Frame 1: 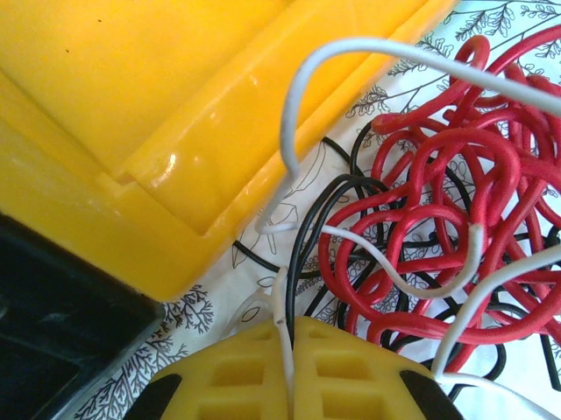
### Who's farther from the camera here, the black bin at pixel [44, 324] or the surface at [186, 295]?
surface at [186, 295]

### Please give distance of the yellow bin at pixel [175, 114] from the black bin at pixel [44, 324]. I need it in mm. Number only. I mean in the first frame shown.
43

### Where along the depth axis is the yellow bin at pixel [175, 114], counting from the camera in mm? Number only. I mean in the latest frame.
64

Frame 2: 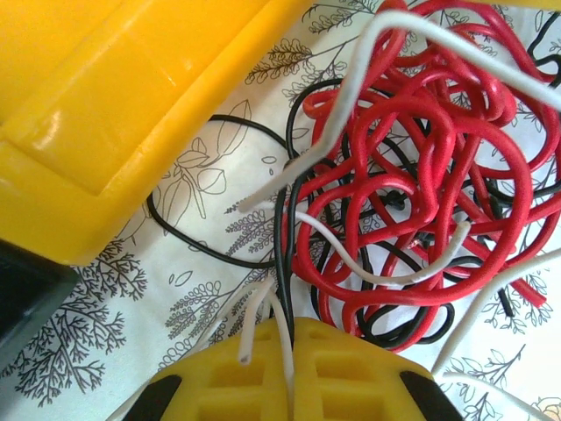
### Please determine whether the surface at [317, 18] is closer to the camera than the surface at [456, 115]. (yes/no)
No.

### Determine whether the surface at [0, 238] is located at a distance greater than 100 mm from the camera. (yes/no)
No.

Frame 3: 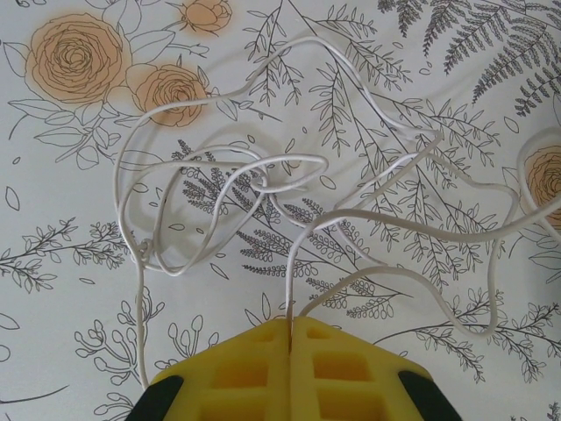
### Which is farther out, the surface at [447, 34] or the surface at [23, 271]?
surface at [447, 34]

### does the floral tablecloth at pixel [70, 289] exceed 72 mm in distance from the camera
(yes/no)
Yes.

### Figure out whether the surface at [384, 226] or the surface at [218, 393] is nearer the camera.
surface at [218, 393]

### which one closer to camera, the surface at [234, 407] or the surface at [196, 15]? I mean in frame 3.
surface at [234, 407]

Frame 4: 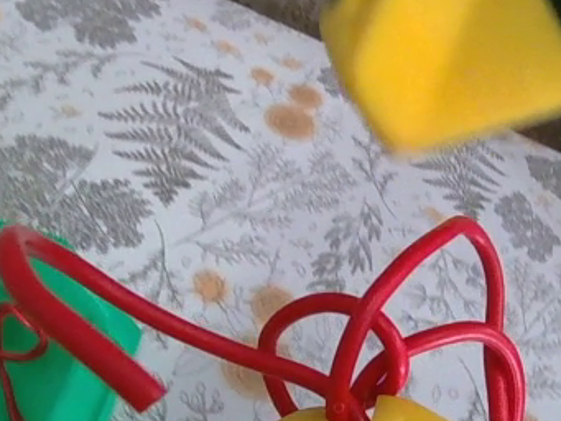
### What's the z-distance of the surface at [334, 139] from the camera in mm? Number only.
500

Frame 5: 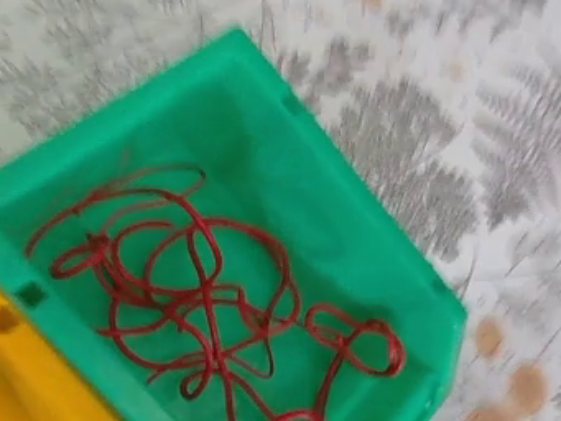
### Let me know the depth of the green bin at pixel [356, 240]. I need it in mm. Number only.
247

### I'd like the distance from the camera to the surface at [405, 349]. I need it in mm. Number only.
267

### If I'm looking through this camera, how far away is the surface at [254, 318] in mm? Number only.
284

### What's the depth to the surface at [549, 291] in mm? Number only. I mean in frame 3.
146

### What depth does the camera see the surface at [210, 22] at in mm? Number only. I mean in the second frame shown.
76

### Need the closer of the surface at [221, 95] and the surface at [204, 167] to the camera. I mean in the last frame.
surface at [221, 95]

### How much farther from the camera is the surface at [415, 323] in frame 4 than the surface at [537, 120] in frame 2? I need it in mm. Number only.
280

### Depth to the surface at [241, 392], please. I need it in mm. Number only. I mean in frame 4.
331

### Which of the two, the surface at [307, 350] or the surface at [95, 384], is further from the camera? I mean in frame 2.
surface at [95, 384]

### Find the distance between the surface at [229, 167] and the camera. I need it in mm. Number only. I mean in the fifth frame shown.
274

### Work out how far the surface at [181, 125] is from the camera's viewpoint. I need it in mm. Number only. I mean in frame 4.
460

